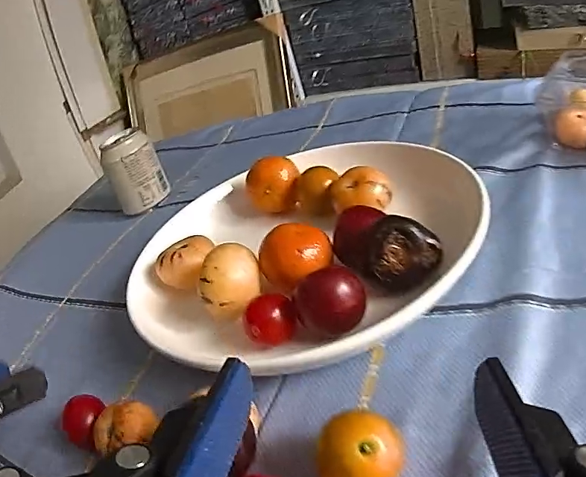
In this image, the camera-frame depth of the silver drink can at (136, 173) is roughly 49.5 cm.
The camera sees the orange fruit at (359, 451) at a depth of 16.1 cm.
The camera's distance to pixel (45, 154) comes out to 137.2 cm.
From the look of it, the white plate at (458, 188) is 30.8 cm from the camera.
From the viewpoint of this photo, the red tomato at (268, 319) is 24.7 cm away.
